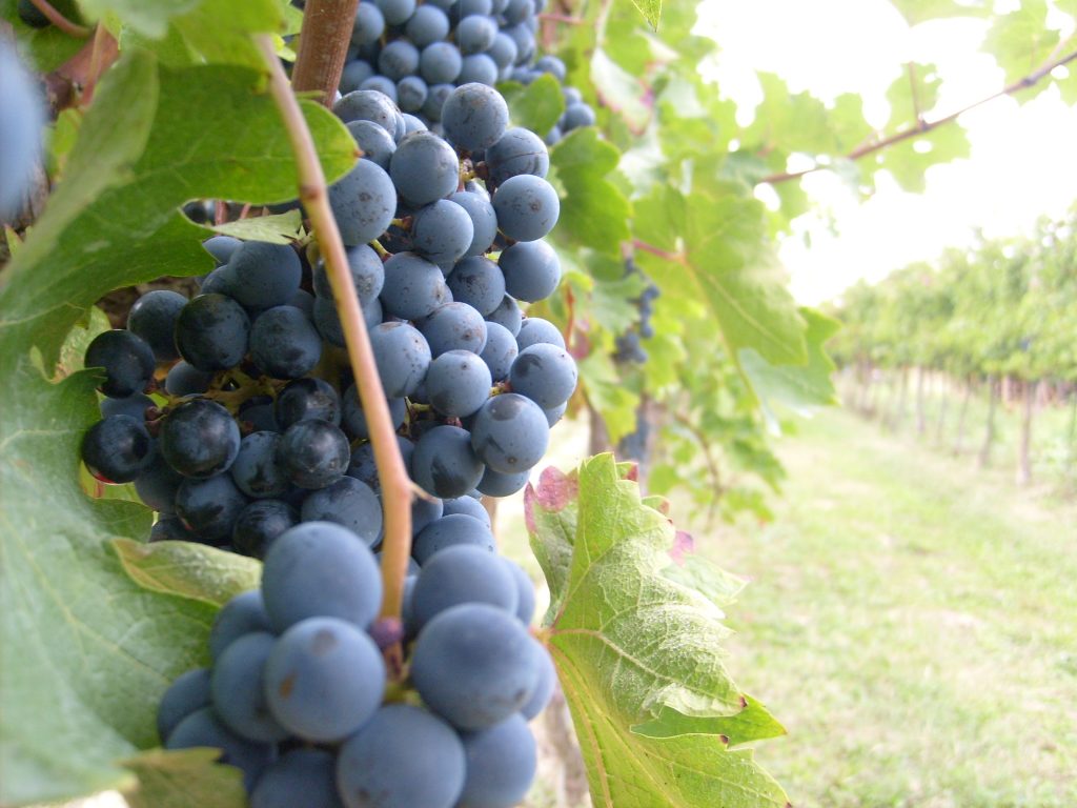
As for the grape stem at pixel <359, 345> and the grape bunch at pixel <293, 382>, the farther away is the grape bunch.
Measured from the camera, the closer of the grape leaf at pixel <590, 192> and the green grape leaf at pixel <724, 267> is the grape leaf.
